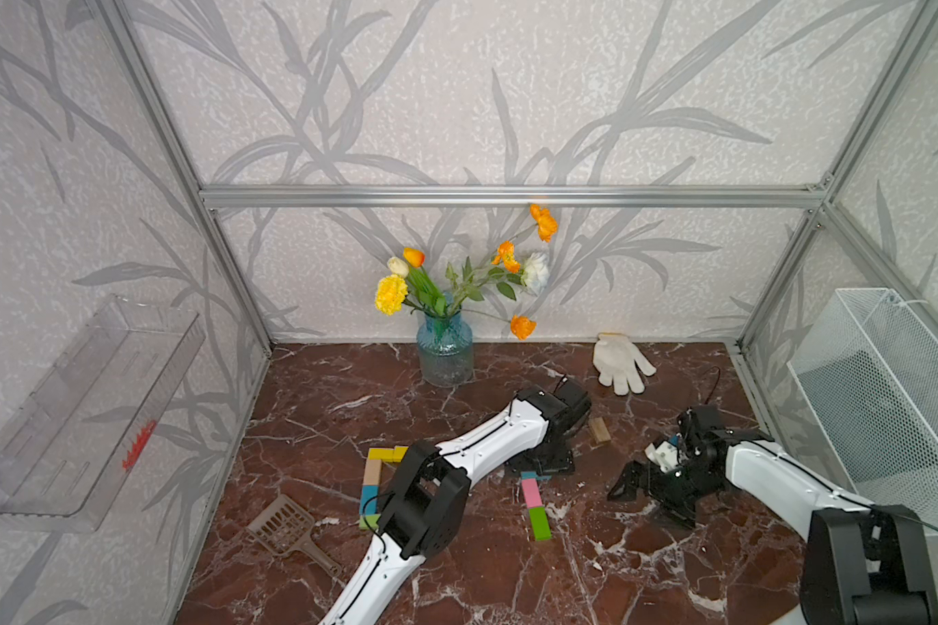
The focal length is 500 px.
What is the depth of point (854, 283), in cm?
93.1
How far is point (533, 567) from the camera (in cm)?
88.6
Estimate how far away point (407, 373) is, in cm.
117.4
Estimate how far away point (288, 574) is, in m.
0.879
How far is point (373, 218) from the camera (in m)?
1.020
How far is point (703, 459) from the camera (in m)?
0.698
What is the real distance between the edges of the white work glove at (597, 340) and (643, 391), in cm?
16.9
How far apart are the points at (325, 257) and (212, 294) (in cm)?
24.4
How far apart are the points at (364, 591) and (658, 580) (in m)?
0.516
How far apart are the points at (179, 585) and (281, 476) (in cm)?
25.4
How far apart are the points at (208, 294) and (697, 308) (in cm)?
109.4
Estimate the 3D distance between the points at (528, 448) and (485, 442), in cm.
9.9
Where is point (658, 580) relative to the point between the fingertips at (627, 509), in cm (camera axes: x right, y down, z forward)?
4.8, 11.8, -1.7
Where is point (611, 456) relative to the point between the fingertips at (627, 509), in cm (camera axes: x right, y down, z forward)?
0.6, -7.4, 14.1
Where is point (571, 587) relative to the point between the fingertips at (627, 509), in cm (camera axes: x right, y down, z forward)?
-10.5, 12.7, -2.7
